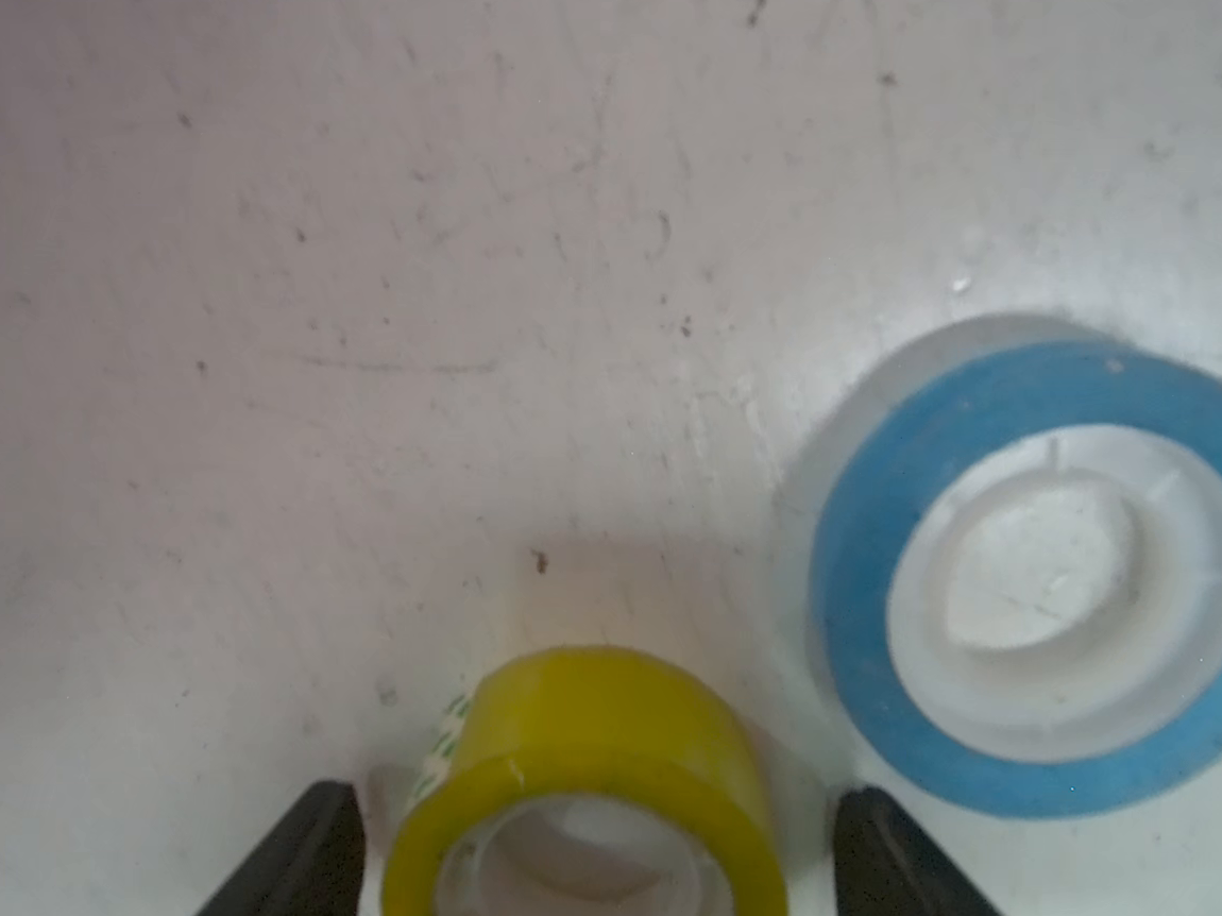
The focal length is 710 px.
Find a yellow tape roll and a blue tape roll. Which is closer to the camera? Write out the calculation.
Yellow tape roll: pixel (582, 889), depth ≈ 10.1 cm
Blue tape roll: pixel (1036, 389), depth ≈ 7.7 cm
Comparison: 7.7 < 10.1
Answer: blue tape roll
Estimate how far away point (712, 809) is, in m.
0.079
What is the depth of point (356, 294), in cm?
8.2
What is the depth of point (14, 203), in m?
0.081
